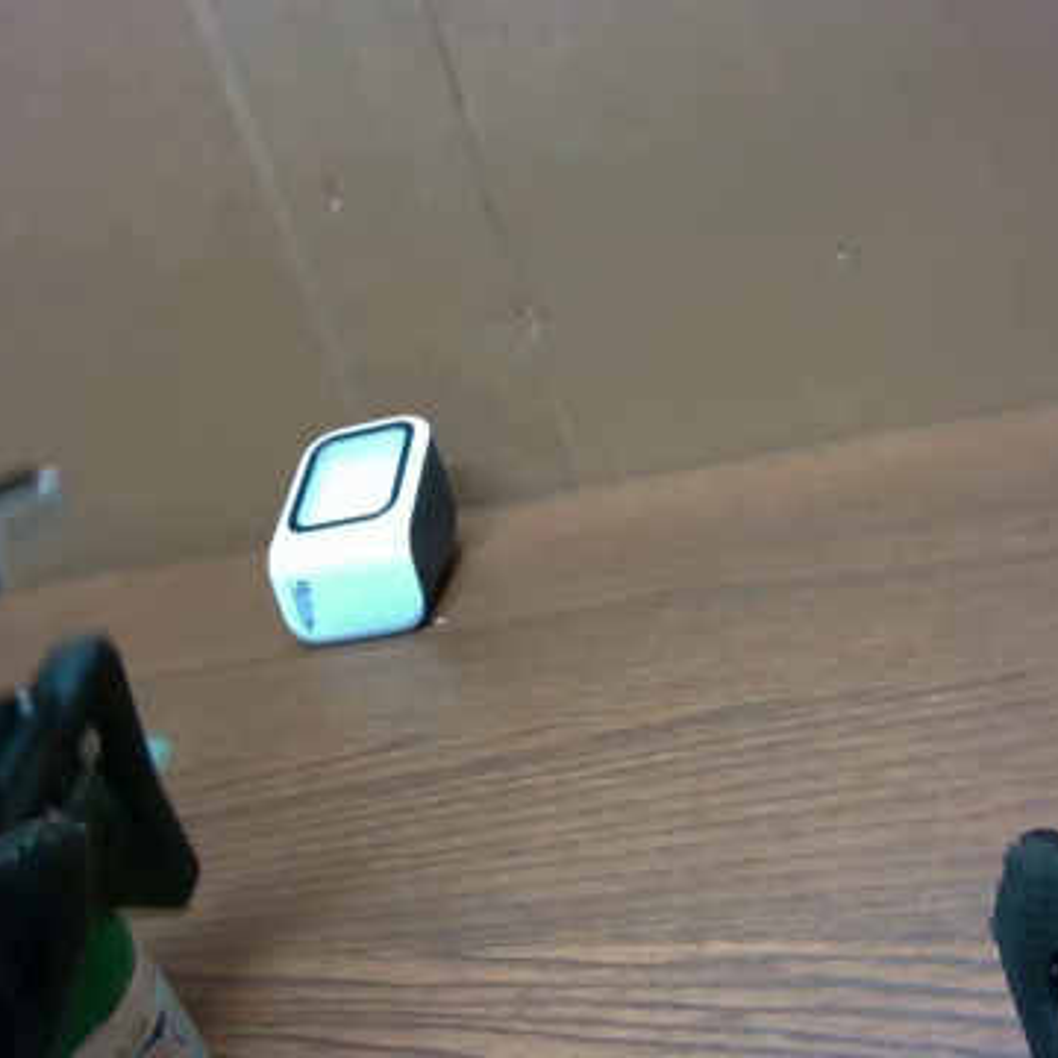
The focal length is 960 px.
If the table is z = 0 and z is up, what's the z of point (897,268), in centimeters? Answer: 10.2
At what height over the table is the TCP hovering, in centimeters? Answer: 18.6
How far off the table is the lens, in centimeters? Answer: 25.6
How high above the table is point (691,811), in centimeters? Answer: 0.0
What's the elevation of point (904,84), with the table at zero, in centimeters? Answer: 19.9
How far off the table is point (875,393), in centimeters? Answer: 2.9
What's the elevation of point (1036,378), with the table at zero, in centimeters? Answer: 1.9
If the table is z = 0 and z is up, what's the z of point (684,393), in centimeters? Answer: 5.2
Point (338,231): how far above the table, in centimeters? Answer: 20.4
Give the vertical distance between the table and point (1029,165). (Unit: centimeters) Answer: 14.2
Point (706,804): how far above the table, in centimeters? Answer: 0.0
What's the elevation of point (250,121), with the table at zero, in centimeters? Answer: 28.1
